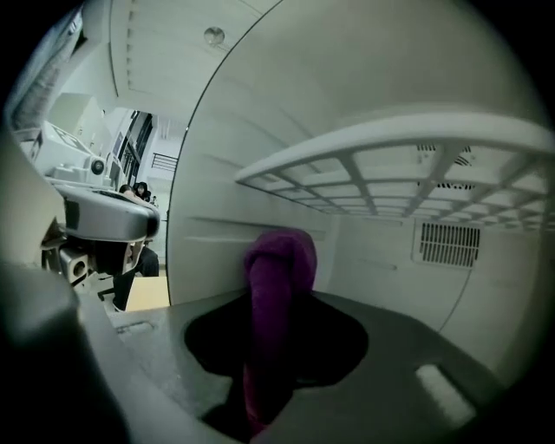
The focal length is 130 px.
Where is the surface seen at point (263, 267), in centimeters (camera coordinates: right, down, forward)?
(-1.0, 2.9, 8.1)

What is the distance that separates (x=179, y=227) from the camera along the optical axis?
6.9 centimetres

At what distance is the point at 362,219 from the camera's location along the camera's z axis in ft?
0.562

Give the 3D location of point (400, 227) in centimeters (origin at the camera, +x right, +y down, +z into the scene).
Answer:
(15.8, 0.6, 13.7)

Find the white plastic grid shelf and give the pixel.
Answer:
(391,165)

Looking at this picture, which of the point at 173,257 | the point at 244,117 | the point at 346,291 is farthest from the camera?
the point at 346,291

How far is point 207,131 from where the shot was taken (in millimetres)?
72

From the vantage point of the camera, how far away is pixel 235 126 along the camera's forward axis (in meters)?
0.084

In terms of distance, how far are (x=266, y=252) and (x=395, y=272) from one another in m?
0.176

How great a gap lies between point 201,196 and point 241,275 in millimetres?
65

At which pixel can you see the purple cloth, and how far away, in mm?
[279, 268], 82 mm

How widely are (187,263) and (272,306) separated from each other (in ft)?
0.198

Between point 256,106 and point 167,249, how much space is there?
0.429 ft

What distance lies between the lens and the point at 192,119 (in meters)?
0.065

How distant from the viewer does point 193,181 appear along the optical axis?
2.84 inches

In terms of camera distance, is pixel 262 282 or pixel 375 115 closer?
pixel 262 282

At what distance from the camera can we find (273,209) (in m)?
0.118

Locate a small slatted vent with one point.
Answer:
[447,244]

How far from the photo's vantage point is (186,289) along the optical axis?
0.071 m

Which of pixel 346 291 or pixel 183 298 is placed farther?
pixel 346 291
